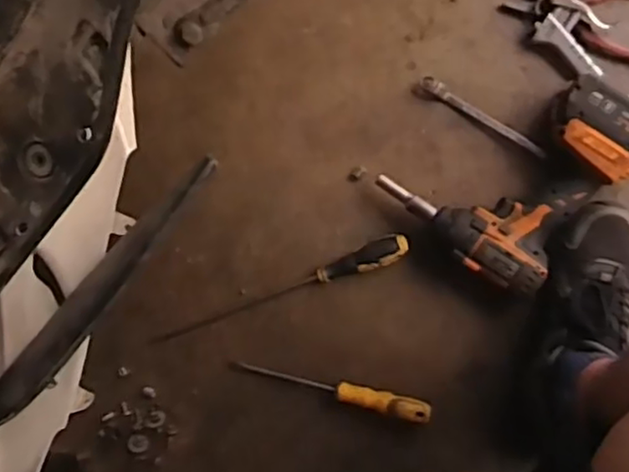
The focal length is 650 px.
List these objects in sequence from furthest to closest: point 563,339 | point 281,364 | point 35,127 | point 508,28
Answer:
1. point 281,364
2. point 508,28
3. point 563,339
4. point 35,127

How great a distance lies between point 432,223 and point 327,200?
13.4 cm

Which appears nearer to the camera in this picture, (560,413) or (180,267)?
(560,413)

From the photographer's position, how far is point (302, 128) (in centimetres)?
78.9

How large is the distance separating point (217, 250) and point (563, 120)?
0.433 m

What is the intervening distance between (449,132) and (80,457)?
63.0 centimetres

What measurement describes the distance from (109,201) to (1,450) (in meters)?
0.359

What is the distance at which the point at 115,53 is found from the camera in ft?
1.524

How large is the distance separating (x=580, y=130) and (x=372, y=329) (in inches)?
12.79

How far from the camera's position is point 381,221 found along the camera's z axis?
78.3cm

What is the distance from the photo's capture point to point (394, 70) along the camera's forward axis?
0.768 m

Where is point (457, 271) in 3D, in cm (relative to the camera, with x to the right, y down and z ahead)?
(16.1, 4.0, 72.7)

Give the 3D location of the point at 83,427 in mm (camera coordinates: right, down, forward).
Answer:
(-302, 249, 843)

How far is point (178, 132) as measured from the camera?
2.654 feet

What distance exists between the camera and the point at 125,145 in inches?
30.17

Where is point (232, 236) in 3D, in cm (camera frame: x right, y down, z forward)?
(-10.3, 0.1, 81.6)

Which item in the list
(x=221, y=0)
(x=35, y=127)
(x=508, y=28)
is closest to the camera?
(x=35, y=127)

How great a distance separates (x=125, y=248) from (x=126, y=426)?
26.5 cm

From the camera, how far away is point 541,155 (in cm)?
73.4

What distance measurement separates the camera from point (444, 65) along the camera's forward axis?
29.92 inches

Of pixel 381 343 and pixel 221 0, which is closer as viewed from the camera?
pixel 221 0

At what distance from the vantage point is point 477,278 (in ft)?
2.379

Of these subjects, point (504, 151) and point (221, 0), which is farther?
point (504, 151)
